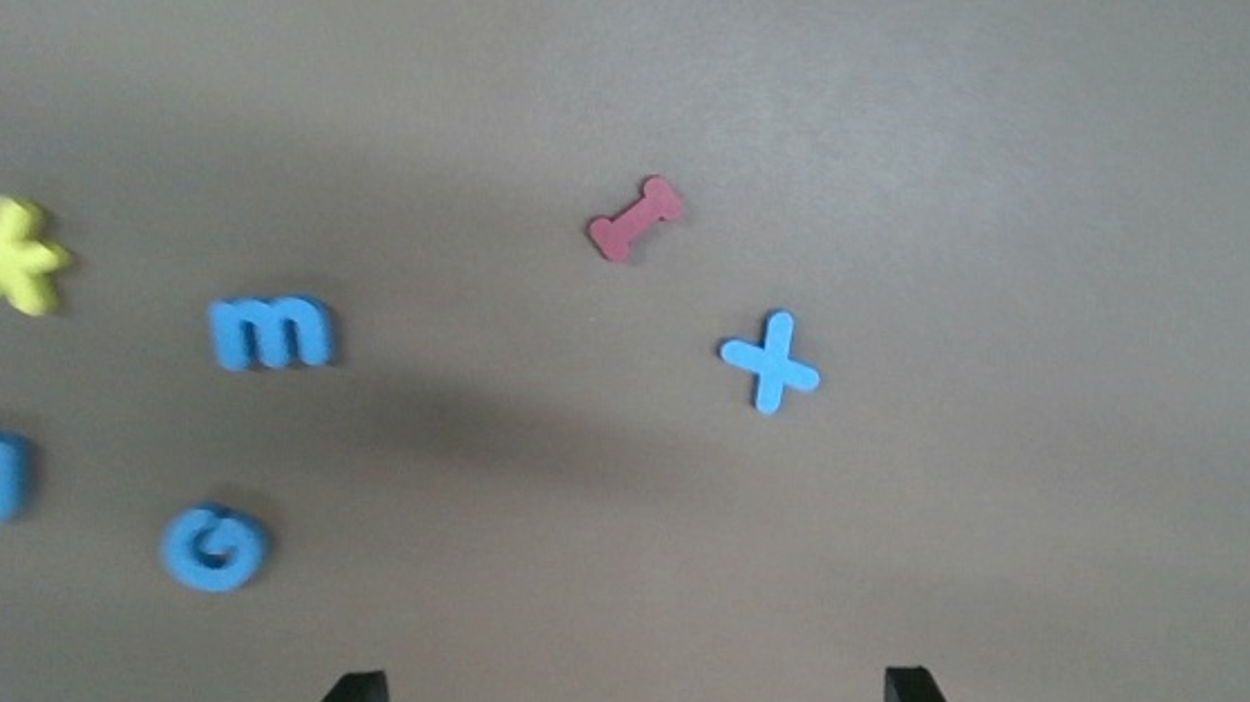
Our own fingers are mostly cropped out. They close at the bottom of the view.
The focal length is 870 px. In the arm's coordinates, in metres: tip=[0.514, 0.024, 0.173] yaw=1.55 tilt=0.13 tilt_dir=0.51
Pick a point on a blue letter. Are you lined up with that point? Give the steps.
Blue letter: at (280, 331)
Spot straight below the gripper: (633, 417)
Error right in the picture ≈ -0.125 m
Error up in the picture ≈ 0.040 m
Picture right, in the arm's axes = (cos(yaw), sin(yaw)) = (cos(1.55), sin(1.55)) = (0.021, 1.000)
Picture up, in the arm's axes = (-sin(yaw), cos(yaw)) = (-1.000, 0.021)
Move = error right × picture right + error up × picture up = -0.125 × (0.021, 1.000) + 0.040 × (-1.000, 0.021) = (-0.043, -0.124) m
Target = tip + move = (0.514, 0.024) + (-0.043, -0.124) = (0.471, -0.100) m
Distance to move = √((-0.043)² + (-0.124)²) = 0.131 m
Lined up (within 0.02 m)? 0.131 ≥ 0.02, so no
